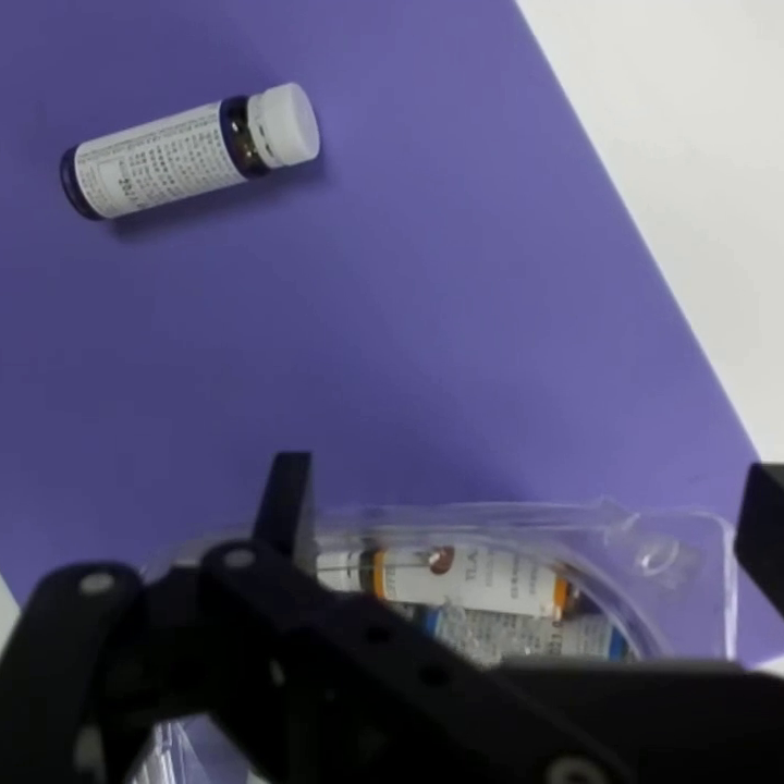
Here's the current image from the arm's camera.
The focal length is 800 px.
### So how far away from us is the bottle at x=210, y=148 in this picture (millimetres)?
From the lens, the bottle at x=210, y=148 is about 233 mm away.

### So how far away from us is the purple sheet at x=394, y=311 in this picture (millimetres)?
From the lens, the purple sheet at x=394, y=311 is about 253 mm away.

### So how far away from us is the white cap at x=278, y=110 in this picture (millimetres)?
From the lens, the white cap at x=278, y=110 is about 228 mm away.

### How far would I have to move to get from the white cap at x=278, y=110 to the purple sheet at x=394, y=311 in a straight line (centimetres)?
The real-world distance between the white cap at x=278, y=110 and the purple sheet at x=394, y=311 is approximately 6.9 cm.

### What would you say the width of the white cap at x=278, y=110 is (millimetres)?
A grasp on the white cap at x=278, y=110 requires a jaw opening of about 19 mm.

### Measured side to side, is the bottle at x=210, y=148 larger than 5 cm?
Nope.

